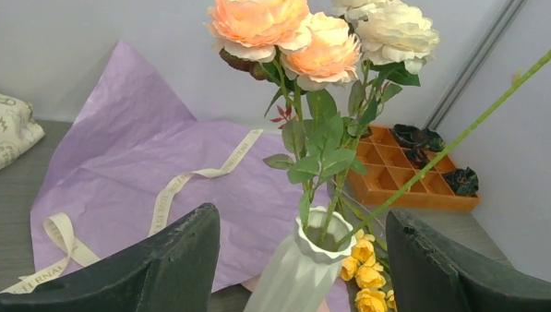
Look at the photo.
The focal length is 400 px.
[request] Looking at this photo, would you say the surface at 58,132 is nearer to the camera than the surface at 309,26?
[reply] Nope
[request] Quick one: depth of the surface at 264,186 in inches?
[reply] 32.0 inches or so.
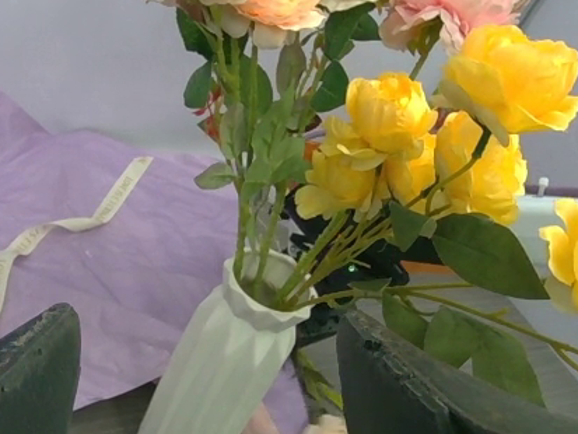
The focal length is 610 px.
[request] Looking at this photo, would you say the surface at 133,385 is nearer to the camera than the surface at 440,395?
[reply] Nope
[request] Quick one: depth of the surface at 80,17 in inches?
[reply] 29.4 inches or so.
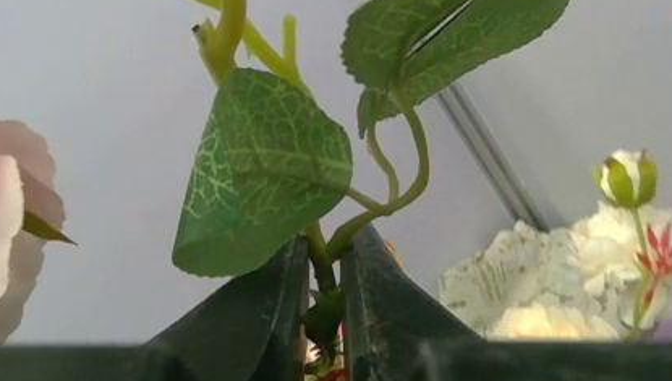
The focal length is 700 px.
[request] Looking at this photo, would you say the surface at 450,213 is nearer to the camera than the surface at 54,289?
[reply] Nope
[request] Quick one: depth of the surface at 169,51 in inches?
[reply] 31.5 inches or so.
